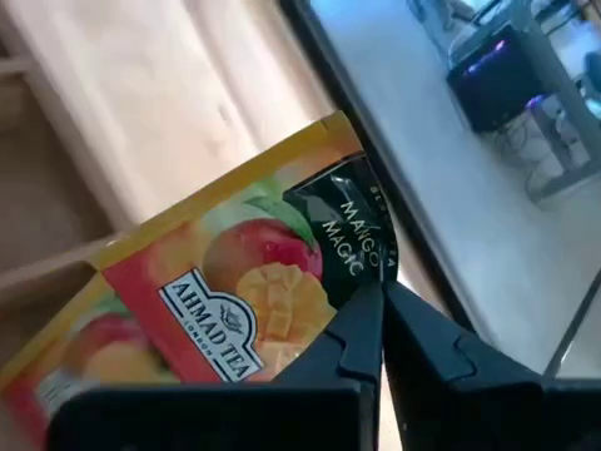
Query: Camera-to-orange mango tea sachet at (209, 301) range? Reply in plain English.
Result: It's roughly 5.0 inches from the lens.
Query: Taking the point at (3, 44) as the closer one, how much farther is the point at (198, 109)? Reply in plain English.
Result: The point at (198, 109) is 2.4 inches farther back.
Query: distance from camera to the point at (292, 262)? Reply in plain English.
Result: 4.7 inches, roughly.
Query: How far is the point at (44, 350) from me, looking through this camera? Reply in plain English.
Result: 5.8 inches from the camera.
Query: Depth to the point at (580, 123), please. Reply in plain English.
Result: 85.3 inches.
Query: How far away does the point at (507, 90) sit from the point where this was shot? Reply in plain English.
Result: 91.7 inches.
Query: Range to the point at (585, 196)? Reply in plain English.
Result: Maybe 129.4 inches.
